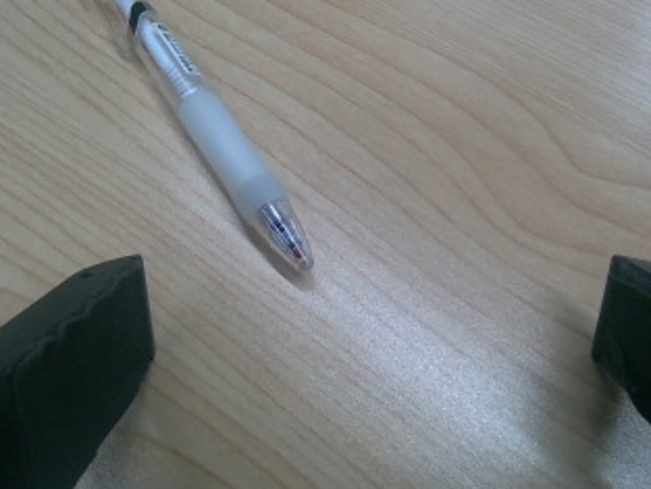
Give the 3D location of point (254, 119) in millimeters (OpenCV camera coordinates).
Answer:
(-19, -34, 125)

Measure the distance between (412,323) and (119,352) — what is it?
0.192 ft

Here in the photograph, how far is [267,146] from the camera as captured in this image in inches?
4.75

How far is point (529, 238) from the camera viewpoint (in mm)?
108

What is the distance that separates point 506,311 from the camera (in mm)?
100

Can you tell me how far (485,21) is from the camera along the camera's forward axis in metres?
0.14

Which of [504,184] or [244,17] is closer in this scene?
[504,184]

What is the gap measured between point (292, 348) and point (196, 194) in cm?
4.6

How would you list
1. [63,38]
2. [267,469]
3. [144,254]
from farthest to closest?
[63,38] → [144,254] → [267,469]

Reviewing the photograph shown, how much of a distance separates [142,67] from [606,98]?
0.14 metres

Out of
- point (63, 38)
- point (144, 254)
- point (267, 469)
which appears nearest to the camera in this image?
point (267, 469)

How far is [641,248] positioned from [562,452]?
5.3 cm

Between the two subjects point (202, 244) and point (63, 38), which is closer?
point (202, 244)

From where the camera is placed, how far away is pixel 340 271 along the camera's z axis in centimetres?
10.5

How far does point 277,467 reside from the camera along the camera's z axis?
3.42 inches

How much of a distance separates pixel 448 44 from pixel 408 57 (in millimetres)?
14

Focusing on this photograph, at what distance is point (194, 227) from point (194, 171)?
1.7 centimetres

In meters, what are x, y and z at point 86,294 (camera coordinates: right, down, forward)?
(-0.036, 0.008, 0.068)

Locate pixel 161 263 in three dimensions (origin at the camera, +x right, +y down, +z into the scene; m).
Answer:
(-0.038, 0.004, 0.106)

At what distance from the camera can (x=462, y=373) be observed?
0.09 metres

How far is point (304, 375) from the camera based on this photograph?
94 millimetres

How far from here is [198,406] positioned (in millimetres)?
92

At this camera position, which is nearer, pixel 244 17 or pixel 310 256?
pixel 310 256
